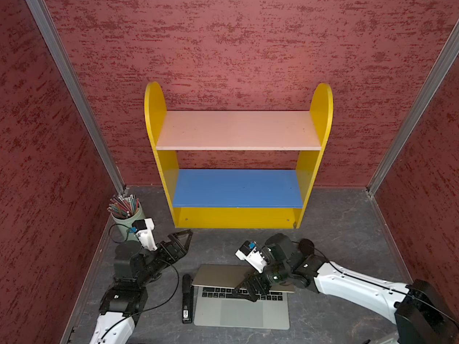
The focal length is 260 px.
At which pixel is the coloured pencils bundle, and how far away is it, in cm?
(124, 207), 98.5 cm
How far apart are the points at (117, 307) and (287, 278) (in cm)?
39.3
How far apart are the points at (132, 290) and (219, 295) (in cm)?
36.4
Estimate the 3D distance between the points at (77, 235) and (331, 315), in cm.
92.3
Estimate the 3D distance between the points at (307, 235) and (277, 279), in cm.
42.0
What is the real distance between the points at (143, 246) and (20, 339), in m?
0.41
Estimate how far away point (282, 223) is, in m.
1.09
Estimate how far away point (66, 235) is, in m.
0.87
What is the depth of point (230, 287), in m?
0.77
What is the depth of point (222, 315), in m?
0.85
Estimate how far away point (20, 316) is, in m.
0.69
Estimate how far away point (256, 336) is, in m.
0.82
